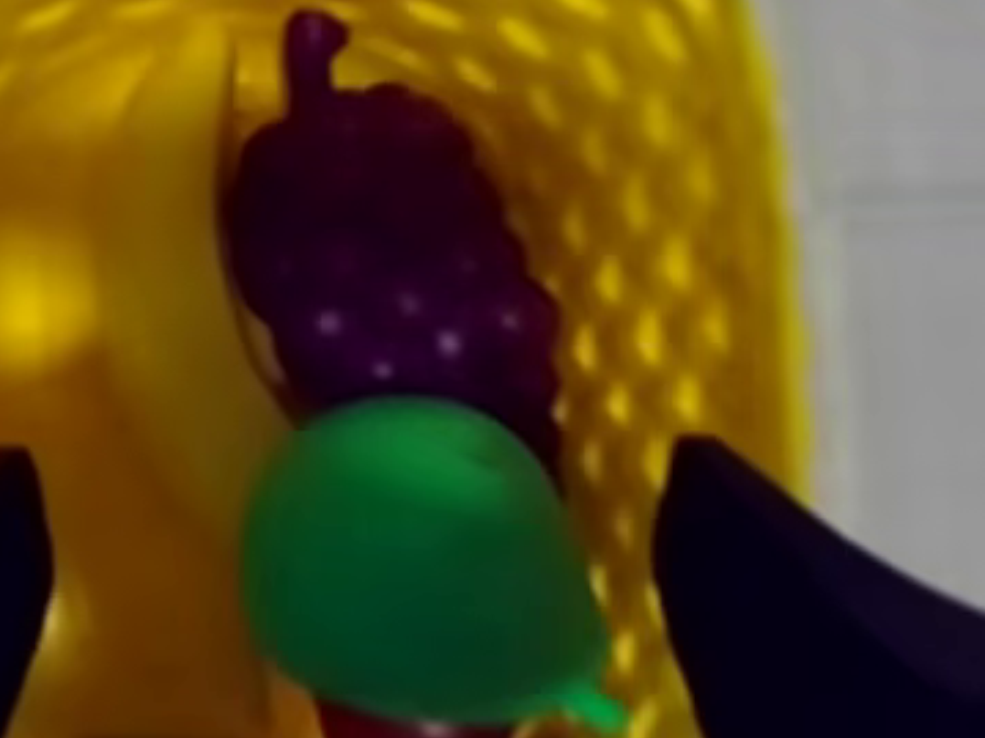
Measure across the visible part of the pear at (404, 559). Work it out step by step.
Actual size ≈ 6.4 cm
Edges: (242, 550), (584, 570)
Size in pixels = √((584 − 242)² + (570 − 550)²) = 343 px
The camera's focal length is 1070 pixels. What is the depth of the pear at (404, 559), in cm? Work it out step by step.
Depth = focal length × actual size ÷ size in pixels = 1070 × 6.4 ÷ 343 = 20.0 cm
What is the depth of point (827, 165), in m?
0.31
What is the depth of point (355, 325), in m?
0.23
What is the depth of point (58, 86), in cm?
24.4
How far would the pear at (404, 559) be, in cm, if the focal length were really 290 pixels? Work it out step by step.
Depth = focal length × actual size ÷ size in pixels = 290 × 6.4 ÷ 343 = 5.4 cm
